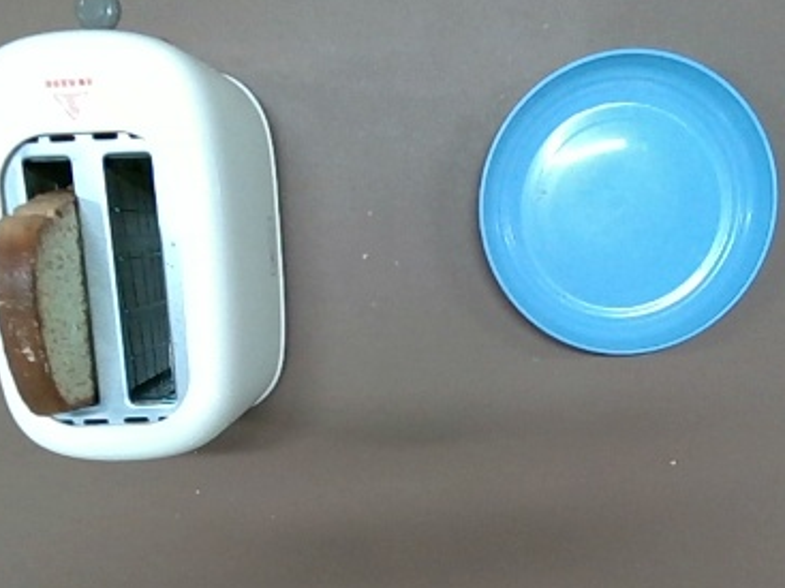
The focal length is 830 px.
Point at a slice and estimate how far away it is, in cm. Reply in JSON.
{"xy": [37, 244], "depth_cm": 38.0}
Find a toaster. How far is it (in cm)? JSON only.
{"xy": [108, 116], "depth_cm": 40.7}
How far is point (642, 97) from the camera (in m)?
0.544
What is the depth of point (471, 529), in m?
0.621
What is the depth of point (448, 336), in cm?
59.1
